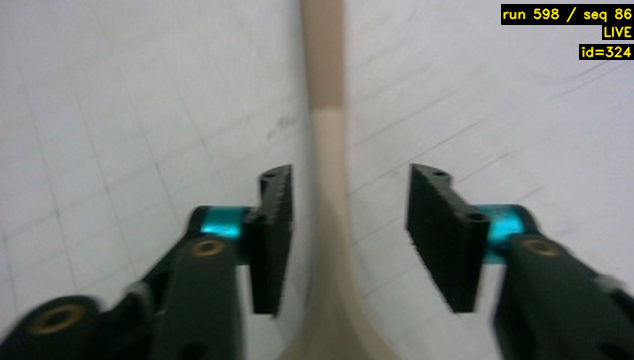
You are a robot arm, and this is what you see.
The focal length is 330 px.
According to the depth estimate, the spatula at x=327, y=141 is 15.1 cm from the camera.
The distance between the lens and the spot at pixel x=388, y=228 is 13.5 cm.
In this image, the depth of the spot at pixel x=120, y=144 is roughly 15.7 cm.
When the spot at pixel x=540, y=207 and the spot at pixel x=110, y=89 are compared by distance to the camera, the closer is the spot at pixel x=540, y=207.
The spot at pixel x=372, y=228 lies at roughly 13.5 cm from the camera.
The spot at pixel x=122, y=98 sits 16.7 cm from the camera.
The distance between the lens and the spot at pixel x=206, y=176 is 14.8 cm.
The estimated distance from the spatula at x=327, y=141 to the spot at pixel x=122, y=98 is 10.9 cm.
